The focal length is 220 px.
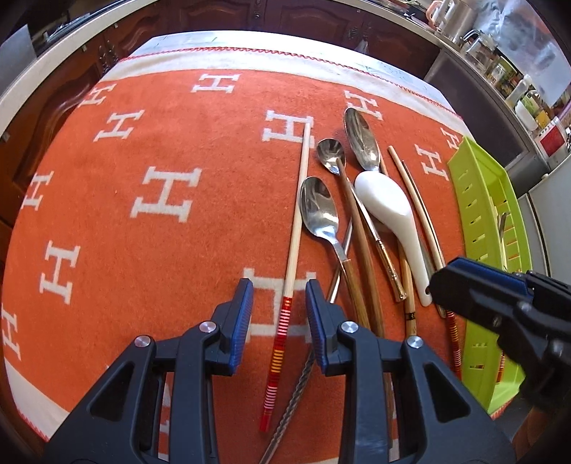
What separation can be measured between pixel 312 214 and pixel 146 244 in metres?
0.115

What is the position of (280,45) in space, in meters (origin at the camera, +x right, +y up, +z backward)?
(-0.006, 0.307, -0.270)

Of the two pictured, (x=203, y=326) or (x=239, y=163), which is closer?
(x=203, y=326)

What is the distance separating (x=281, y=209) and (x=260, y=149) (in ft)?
0.187

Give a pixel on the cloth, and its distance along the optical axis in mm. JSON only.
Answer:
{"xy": [142, 222], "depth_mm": 131}

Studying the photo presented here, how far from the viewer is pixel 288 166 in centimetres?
16.9

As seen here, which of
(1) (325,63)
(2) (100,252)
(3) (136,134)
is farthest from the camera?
(1) (325,63)

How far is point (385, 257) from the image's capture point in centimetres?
14.8

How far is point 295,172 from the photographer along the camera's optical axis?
0.168 m

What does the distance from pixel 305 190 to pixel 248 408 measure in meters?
0.151

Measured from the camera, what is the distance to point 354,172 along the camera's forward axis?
0.180m

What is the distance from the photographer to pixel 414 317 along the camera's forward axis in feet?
0.445

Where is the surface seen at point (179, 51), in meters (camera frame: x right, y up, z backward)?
(-0.162, 0.278, -0.227)

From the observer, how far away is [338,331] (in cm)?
7.9

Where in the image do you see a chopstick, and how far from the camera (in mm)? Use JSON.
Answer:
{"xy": [295, 233], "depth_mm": 146}

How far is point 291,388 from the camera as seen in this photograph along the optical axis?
0.111m

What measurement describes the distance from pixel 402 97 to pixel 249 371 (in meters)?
0.390

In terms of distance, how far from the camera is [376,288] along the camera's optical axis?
0.137 meters

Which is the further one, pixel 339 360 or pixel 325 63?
pixel 325 63
